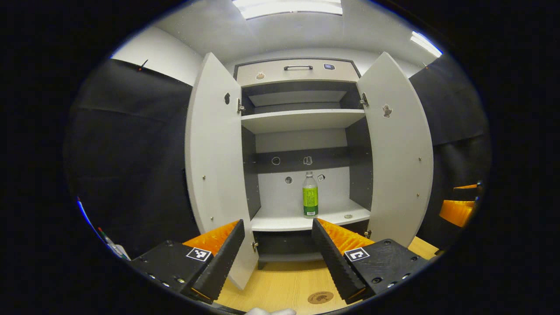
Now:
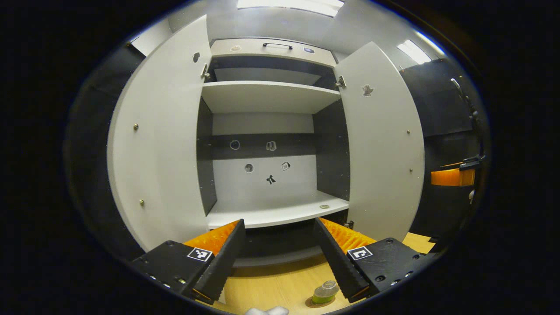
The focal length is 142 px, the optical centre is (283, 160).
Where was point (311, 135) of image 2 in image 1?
[344, 149]
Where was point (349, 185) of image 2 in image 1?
[371, 199]
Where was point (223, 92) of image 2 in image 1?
[260, 121]
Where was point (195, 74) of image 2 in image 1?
[232, 111]
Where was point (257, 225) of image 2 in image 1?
[290, 229]
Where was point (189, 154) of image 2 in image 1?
[238, 179]
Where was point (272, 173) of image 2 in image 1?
[308, 185]
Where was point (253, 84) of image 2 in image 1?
[283, 114]
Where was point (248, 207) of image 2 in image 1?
[287, 213]
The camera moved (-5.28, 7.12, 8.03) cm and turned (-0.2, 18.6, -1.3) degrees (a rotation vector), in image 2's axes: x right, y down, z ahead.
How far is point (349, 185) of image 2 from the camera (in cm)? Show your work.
In image 1: (371, 199)
Lens distortion: too large to triangulate
Depth ≈ 44.9 cm
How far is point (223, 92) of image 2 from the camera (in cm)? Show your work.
In image 1: (260, 121)
Lens distortion: too large to triangulate
Depth ≈ 36.1 cm
